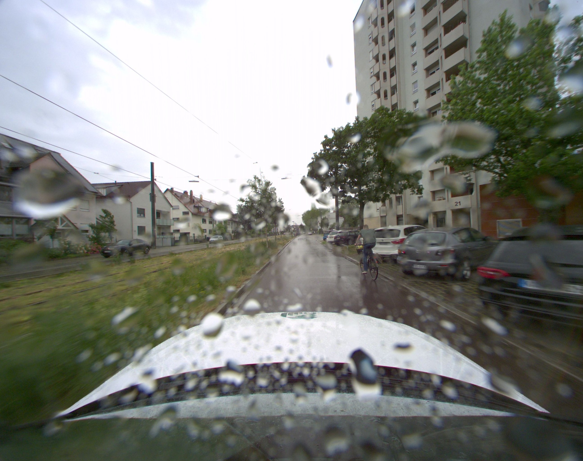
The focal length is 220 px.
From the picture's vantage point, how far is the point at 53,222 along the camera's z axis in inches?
708

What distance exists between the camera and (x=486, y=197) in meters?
13.3

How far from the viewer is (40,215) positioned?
65.7 ft

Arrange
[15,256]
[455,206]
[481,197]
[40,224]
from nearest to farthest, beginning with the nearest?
[481,197], [15,256], [40,224], [455,206]

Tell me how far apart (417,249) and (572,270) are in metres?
3.61

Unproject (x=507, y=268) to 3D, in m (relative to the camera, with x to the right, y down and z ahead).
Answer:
(3.03, 0.55, 3.12)

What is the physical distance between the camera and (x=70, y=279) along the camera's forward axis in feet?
28.1

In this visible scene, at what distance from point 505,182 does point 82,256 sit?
101 feet

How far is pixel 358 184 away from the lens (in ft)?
57.3

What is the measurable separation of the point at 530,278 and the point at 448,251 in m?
3.01

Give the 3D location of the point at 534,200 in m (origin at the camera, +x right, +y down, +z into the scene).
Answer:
(11.35, -1.35, 10.36)

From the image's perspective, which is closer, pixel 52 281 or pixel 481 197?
pixel 52 281

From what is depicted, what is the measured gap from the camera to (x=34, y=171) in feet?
65.1

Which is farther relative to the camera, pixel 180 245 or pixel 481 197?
pixel 180 245

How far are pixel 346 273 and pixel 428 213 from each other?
2777 cm

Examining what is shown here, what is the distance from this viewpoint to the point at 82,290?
655cm

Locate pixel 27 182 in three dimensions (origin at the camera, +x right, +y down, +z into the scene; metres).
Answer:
(-23.65, -4.10, 19.27)

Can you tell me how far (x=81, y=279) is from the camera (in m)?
8.62

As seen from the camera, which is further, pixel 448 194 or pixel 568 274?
pixel 448 194

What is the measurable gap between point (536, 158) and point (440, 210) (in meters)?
21.1

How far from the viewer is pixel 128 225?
32.0 meters

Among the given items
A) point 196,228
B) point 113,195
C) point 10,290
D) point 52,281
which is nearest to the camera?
point 10,290

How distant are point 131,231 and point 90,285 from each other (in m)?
30.2
